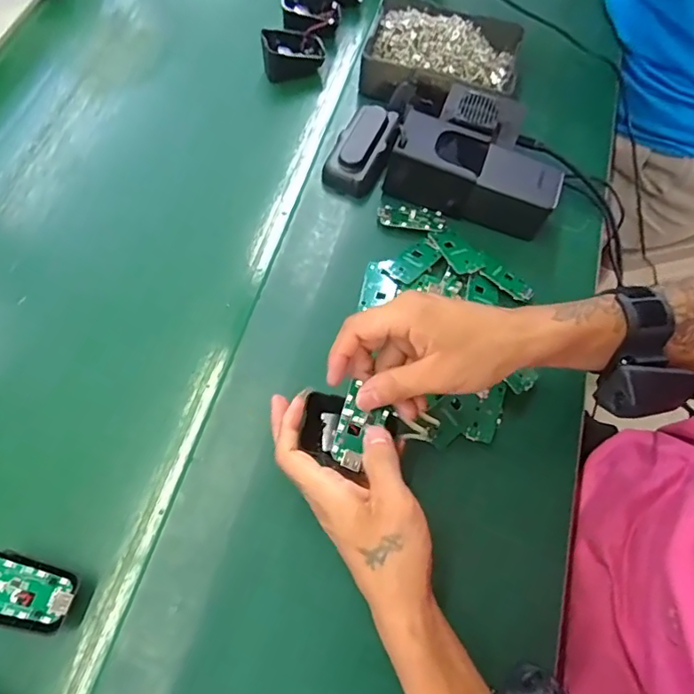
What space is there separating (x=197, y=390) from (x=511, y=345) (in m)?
0.254

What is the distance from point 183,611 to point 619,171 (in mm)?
734

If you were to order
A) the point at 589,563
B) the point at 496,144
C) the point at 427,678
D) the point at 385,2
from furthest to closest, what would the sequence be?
1. the point at 385,2
2. the point at 496,144
3. the point at 589,563
4. the point at 427,678

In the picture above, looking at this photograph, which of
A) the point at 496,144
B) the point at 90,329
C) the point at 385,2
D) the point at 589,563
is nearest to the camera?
the point at 589,563

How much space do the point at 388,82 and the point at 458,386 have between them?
1.265ft

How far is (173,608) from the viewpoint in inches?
13.68

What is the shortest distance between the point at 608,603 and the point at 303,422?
305 mm

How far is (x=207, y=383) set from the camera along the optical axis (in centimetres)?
43.8

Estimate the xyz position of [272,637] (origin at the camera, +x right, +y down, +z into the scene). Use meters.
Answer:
(-0.054, 0.212, 0.367)

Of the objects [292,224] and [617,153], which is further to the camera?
[617,153]

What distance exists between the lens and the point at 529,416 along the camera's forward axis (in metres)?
0.438

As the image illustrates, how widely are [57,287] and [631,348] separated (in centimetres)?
63.6

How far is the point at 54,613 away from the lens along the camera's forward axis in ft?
1.099

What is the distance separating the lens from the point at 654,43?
0.638 m

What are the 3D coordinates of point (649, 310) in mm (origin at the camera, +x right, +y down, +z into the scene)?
(204, -24, 359)

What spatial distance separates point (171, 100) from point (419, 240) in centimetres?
32.7

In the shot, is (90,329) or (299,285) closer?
(299,285)

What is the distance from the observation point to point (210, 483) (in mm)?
389

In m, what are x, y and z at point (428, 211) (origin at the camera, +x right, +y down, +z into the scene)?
(0.079, -0.132, 0.519)

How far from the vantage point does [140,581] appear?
0.361 metres

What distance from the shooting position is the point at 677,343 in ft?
1.221

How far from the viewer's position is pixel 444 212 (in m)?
0.519

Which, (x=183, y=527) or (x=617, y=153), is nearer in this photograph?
(x=183, y=527)
